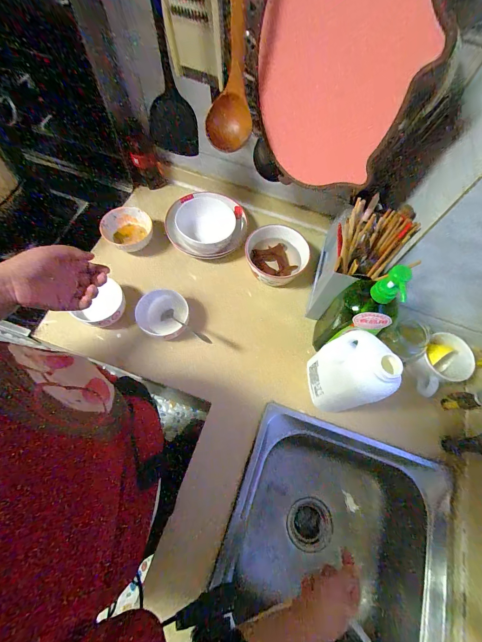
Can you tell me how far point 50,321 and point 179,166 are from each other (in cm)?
48.0

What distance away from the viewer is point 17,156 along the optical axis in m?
0.63

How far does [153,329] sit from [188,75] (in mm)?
460

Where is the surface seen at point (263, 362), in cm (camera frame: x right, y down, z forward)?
(4.9, 9.2, 59.3)

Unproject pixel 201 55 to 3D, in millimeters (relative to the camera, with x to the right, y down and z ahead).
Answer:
(-68, -466, 507)

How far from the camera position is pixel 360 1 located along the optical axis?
1.139 feet

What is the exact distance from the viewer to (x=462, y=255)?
425mm

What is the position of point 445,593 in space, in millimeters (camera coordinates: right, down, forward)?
(352, 470, 452)

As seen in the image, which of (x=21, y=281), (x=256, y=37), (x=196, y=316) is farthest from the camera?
(x=196, y=316)

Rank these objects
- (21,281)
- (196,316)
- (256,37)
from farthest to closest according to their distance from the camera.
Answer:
(196,316) → (256,37) → (21,281)

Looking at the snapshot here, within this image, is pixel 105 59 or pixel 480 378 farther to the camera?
pixel 480 378

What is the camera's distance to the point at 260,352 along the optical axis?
59.9 centimetres

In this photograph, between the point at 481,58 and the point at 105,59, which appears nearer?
the point at 481,58

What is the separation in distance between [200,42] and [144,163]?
298 mm

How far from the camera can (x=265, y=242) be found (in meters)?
0.68

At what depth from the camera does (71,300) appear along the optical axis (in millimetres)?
420

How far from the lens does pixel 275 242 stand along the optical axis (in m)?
0.68

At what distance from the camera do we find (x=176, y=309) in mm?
591

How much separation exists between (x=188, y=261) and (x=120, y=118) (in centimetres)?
31.4

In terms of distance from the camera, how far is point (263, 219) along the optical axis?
76.3 cm

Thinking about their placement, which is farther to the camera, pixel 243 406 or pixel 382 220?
pixel 243 406

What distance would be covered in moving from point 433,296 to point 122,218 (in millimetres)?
687

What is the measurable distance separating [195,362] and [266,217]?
1.433ft
